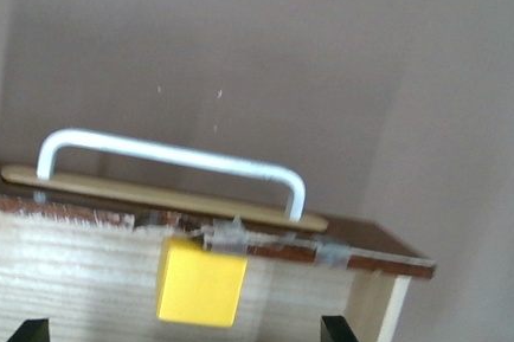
[request] Would the gripper still be short of the yellow block after advancing 2.8 inches in the direction it points? Write 1 for yes and 0 for no.
[reply] 1
[request] Would the gripper still be short of the white handle after advancing 1.8 inches in the direction it points? Write 1 for yes and 0 for no.
[reply] 1
[request] Follow the gripper's pointing line: does it get within 0.7 inches of the yellow block? Write 1 for yes and 0 for no.
[reply] 0
[request] Which way to the white handle from the tool tip, left or right?
[reply] left
[request] Please report the up or down distance, in the wrist camera image, between the gripper's pointing line and the white handle. Use inches.
[reply] 2.3 up
